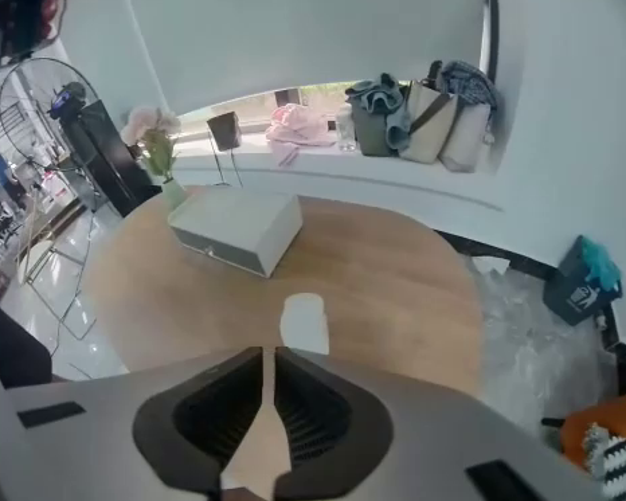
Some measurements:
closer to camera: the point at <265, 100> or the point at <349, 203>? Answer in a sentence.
The point at <349, 203> is the nearer one.
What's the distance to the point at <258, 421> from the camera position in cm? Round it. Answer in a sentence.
It's about 20cm away.
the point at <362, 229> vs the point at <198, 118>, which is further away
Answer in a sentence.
That's the point at <198, 118>.
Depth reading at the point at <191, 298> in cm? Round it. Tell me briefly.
32cm.
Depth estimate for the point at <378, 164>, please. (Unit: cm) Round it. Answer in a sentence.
I'd say 75cm.
